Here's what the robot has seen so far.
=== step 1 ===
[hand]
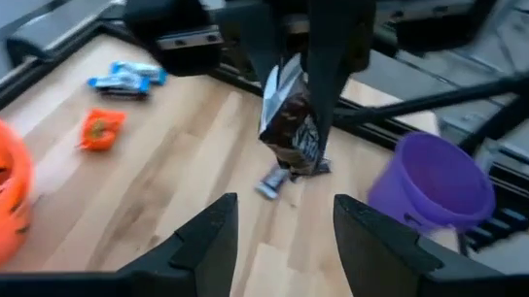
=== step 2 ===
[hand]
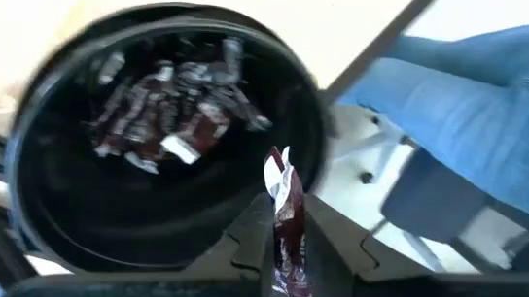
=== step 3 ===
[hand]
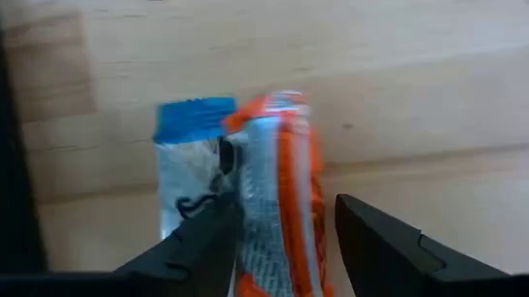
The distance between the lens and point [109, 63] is 4.5 inches.
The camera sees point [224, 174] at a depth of 3.7 inches.
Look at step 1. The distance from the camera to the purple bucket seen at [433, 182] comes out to 20.0 inches.
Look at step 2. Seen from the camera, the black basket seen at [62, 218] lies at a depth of 5.5 inches.
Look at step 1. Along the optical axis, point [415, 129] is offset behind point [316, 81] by 20.2 inches.
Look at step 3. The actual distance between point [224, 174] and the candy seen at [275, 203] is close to 0.7 inches.
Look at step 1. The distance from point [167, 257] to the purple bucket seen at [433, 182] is 21.0 inches.
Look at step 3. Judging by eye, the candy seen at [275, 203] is 3.5 inches from the camera.
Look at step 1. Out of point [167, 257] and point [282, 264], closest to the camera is point [167, 257].
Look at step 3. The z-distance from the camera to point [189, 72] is 4.4 inches.
